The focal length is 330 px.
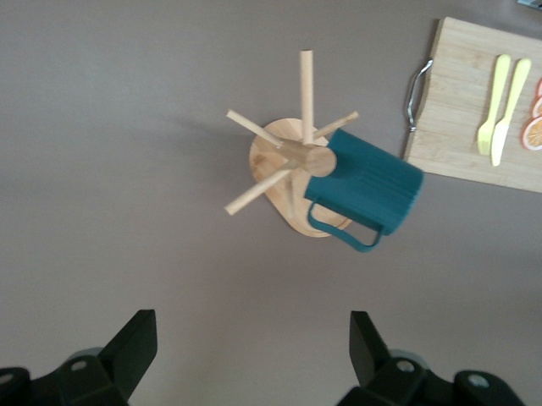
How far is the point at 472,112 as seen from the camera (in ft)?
1.788

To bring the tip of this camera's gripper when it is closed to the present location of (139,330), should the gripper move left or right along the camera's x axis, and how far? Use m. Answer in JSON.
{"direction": "left", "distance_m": 0.044}

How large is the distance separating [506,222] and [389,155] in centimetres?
45.3

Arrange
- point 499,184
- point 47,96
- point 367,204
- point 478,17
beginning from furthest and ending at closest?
1. point 499,184
2. point 478,17
3. point 47,96
4. point 367,204

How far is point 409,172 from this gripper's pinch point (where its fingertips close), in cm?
22.1

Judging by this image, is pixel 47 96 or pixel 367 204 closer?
pixel 367 204

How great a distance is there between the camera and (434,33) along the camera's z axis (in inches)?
20.73

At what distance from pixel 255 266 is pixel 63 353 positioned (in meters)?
0.378

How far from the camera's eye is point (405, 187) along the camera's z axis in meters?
0.301

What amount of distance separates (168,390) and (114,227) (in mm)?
332

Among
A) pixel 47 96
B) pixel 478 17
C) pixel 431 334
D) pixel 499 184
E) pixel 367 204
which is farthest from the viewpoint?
pixel 431 334

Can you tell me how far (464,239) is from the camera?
617mm

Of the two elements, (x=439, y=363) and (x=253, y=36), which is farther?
(x=439, y=363)

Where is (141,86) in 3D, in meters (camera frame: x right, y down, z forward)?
(-0.201, -0.184, 0.499)

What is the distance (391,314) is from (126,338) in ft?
1.995

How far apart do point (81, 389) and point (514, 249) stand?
0.752 m

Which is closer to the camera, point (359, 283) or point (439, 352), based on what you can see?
point (359, 283)

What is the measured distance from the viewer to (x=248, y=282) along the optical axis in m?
0.589

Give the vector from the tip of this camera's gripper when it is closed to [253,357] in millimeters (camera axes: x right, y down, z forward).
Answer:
(-28, 226, 461)

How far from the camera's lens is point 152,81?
1.637ft

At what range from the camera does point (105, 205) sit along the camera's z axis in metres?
0.532

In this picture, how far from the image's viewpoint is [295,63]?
0.516 metres

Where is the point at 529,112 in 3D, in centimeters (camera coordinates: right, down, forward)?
(43.6, -16.1, 55.4)

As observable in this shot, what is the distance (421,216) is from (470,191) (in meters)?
0.101

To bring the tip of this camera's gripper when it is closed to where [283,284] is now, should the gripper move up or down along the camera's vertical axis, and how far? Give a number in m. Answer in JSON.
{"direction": "down", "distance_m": 0.080}

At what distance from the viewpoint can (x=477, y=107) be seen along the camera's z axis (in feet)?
1.784

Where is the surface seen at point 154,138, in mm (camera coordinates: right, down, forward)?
(-188, -108, 518)
